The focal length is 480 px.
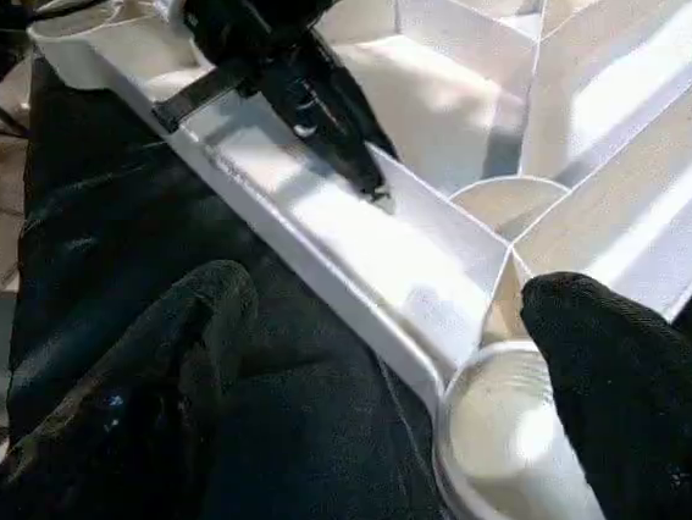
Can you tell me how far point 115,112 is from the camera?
275mm

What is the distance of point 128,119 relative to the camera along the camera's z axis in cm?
27.0

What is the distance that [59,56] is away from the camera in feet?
0.857

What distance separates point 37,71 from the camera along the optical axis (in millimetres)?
303

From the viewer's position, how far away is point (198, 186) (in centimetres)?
23.4

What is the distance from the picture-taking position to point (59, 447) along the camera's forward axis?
0.059 metres

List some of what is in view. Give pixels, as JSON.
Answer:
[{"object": "corner socket", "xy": [516, 435]}]
